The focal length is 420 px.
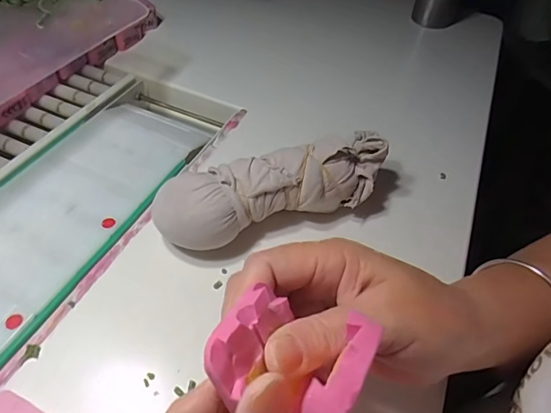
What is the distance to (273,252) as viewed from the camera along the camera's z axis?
20.1 centimetres

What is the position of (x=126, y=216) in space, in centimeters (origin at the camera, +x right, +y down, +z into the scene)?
(-12.3, 0.8, 35.1)

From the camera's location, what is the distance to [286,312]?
18.7cm

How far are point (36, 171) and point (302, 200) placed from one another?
0.235m

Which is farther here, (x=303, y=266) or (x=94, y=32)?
(x=94, y=32)

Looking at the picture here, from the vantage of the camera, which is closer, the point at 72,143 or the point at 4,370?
the point at 4,370

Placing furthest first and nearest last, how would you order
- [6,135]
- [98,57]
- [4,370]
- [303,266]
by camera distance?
[98,57], [6,135], [4,370], [303,266]

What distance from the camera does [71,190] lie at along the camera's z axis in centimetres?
36.1

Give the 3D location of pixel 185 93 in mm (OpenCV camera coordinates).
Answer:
(-106, -134, 494)

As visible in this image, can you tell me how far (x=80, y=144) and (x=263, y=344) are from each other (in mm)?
308

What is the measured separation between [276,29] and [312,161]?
2.129 feet

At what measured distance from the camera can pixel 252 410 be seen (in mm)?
144

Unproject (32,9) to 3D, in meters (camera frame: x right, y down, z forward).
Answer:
(-0.218, -0.178, 0.371)

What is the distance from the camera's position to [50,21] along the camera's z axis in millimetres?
365

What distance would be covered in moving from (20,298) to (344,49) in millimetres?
810

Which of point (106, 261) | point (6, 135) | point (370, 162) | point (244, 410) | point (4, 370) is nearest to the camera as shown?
point (244, 410)

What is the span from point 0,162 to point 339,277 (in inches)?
13.90

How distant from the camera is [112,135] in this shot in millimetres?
408

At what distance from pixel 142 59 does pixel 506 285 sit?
46.7 centimetres

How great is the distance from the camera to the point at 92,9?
0.388m

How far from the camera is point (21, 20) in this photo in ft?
1.186

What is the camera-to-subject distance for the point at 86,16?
1.252 feet

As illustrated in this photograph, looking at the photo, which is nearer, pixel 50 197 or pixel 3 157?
pixel 50 197
